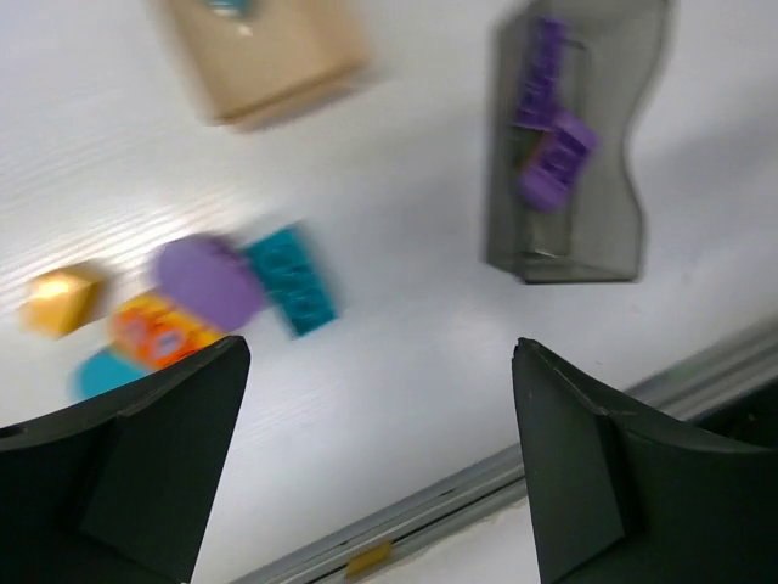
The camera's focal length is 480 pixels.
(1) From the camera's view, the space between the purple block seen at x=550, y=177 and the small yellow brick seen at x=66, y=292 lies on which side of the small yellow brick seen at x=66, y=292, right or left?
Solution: right
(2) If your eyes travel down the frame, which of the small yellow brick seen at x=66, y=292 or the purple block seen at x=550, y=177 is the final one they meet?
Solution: the small yellow brick
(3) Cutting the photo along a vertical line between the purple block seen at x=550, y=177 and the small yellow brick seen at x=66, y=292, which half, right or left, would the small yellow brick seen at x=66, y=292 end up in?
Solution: left
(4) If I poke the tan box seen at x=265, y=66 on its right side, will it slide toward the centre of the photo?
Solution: no
